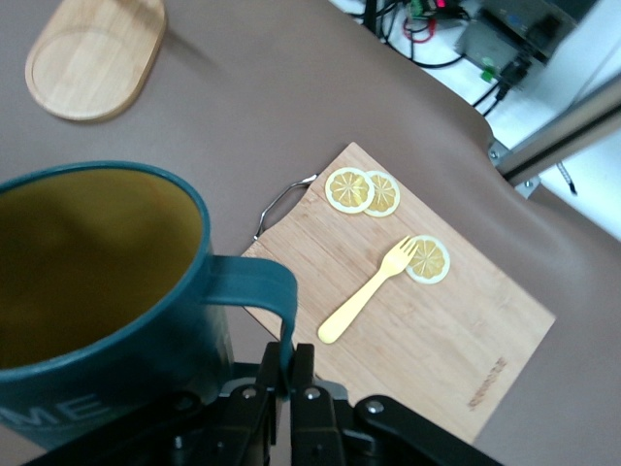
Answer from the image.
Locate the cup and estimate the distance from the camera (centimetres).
(98,291), 15.1 centimetres
